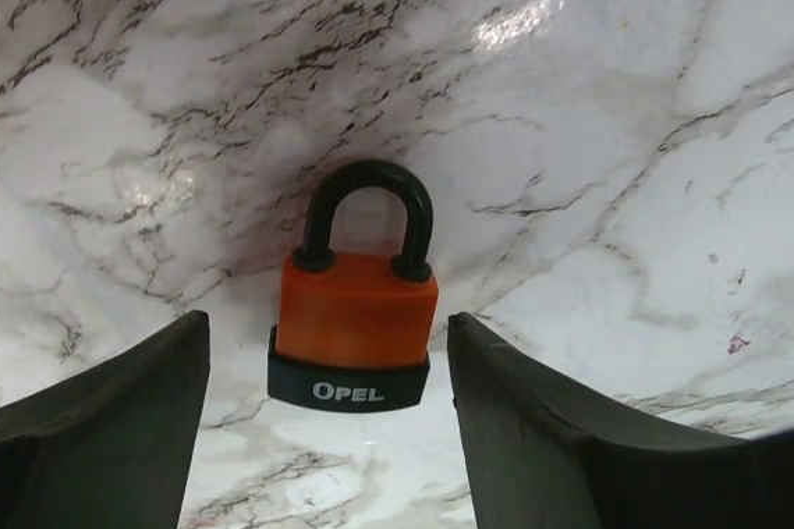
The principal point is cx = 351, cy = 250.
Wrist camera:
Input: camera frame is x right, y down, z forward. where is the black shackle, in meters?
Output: (-0.010, 0.002, 0.144)
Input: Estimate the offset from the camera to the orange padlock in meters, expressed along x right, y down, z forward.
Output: (0.000, 0.023, 0.142)
